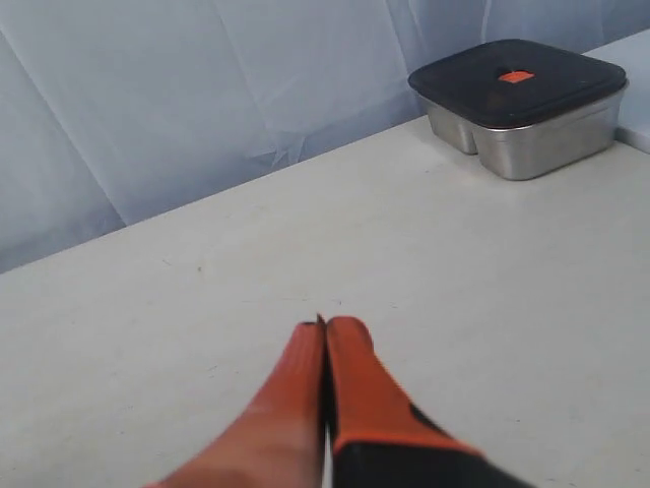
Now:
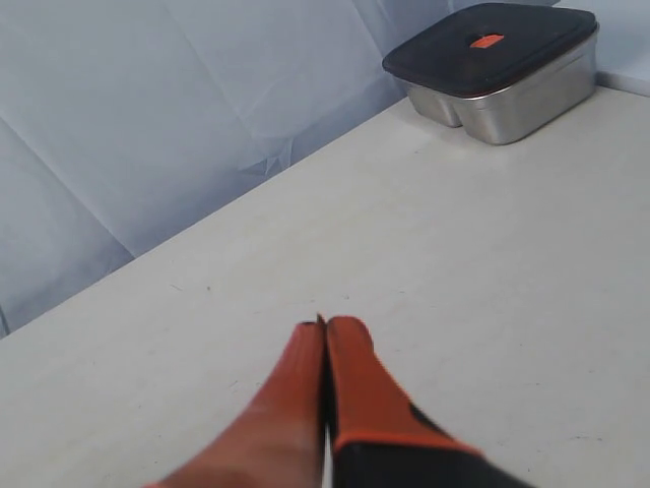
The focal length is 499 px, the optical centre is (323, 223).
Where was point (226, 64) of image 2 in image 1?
[255, 50]
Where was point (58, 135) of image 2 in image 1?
[73, 89]
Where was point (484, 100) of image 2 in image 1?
[506, 133]
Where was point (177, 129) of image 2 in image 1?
[193, 105]
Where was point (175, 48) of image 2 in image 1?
[207, 24]
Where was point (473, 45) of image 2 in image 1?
[502, 78]
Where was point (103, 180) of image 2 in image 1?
[109, 142]
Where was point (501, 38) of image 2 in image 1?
[530, 76]
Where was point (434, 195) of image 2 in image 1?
[439, 217]
